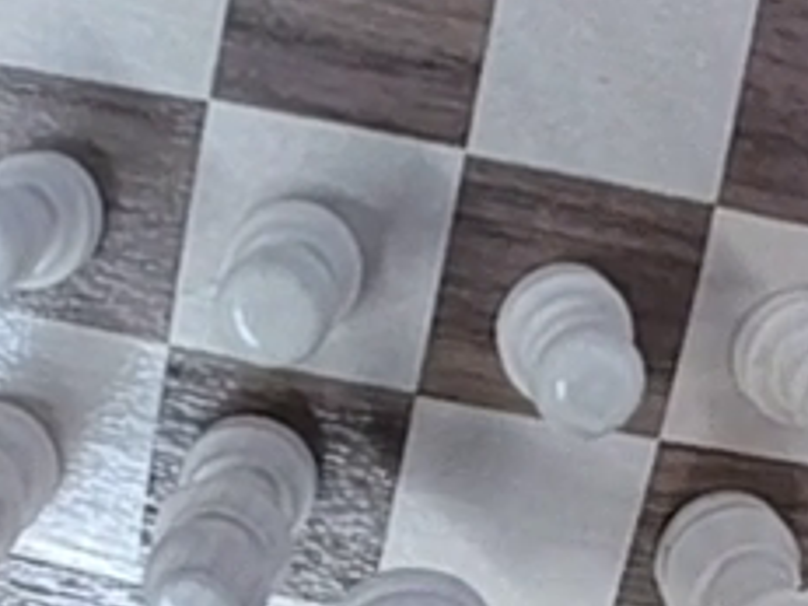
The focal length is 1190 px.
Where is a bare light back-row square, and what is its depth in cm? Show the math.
Location: (522, 523)
Opposite edges: (396, 503), (629, 555)
Apparent span = sqrt((629 - 396)^2 + (555 - 503)^2) = 239 px
Physical span: about 3.0 cm
Distance from the camera = focal length * physical span / apparent span = 1190 * 3.0 / 239 = 14.9 cm
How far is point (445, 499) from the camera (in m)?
0.144
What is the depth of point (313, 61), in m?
0.136
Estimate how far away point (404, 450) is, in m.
0.143
